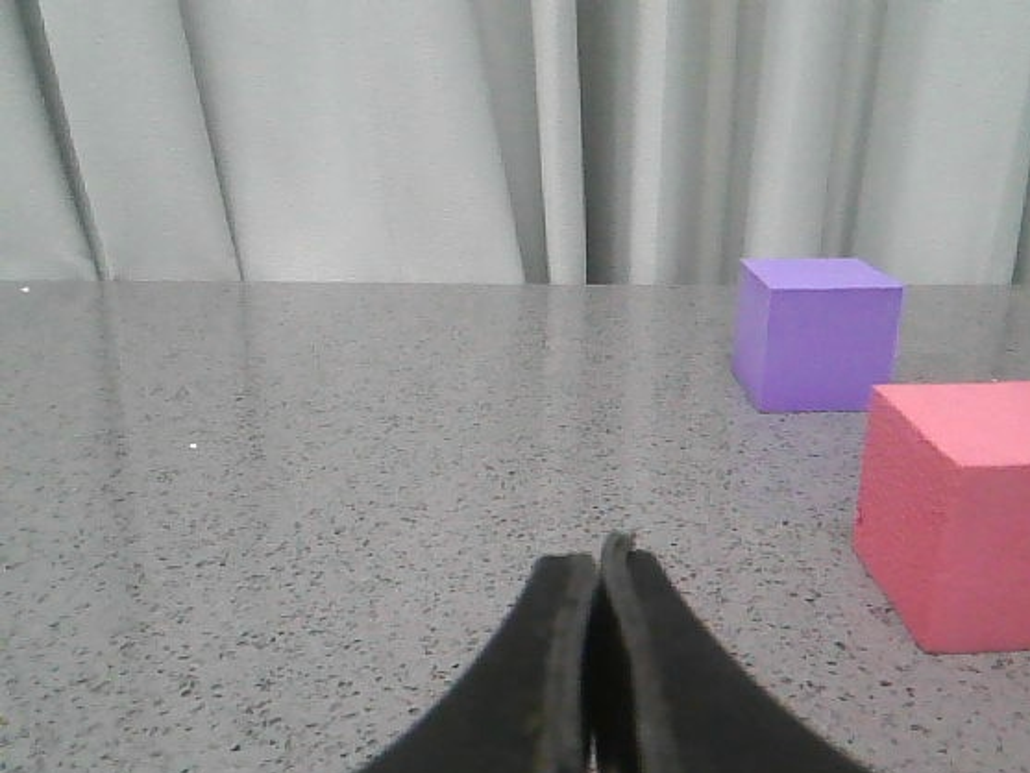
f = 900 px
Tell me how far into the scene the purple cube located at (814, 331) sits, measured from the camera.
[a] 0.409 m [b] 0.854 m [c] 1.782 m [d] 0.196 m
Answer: [a]
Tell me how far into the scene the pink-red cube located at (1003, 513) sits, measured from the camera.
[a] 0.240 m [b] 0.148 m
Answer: [a]
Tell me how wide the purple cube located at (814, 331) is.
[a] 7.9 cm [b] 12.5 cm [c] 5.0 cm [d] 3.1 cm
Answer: [a]
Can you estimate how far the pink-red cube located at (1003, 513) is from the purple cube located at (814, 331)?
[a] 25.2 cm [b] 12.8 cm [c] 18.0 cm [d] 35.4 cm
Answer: [c]
